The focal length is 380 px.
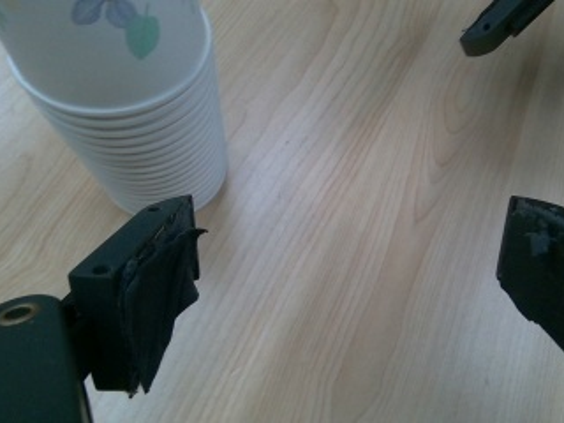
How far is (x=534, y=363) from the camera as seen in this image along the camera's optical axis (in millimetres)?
197

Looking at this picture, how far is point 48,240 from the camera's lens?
0.213m

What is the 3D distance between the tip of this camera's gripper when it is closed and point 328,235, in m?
0.112

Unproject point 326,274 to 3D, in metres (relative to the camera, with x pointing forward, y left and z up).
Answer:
(0.212, -0.025, -0.035)

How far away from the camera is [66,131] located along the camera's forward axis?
0.153 m

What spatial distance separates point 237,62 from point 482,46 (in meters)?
0.162

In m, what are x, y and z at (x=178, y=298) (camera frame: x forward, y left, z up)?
(0.091, 0.024, -0.020)

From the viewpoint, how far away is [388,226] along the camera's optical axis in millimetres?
226

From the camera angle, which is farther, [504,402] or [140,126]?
[504,402]

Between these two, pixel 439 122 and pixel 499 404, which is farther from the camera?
pixel 439 122

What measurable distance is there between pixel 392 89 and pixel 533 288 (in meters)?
0.214

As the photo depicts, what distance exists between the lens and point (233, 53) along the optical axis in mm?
274

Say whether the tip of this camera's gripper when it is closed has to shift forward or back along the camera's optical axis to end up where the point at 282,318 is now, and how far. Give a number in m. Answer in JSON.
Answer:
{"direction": "forward", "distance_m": 0.091}

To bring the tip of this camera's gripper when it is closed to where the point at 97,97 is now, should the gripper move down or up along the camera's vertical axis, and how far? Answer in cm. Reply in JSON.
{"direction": "up", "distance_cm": 4.0}

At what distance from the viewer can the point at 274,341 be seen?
197mm

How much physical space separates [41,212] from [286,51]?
188 millimetres

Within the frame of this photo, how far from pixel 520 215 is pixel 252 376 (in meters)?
0.148

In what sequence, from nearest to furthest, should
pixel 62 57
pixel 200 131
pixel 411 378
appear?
pixel 62 57 → pixel 200 131 → pixel 411 378

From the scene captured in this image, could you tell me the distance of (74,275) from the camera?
67mm

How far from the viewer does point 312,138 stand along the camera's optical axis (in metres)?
0.249

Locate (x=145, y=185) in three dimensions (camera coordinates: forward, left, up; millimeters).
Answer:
(184, 64, 12)

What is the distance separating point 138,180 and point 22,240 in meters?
0.085

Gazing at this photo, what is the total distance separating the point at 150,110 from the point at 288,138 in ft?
0.391

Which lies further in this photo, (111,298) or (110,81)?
(110,81)

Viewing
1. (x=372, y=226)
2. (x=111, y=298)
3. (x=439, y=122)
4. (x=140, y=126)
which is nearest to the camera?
(x=111, y=298)

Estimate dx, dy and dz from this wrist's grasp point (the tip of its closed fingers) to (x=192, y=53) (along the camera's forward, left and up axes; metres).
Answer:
(0.030, 0.050, 0.059)

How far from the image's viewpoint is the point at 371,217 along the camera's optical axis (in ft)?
0.747
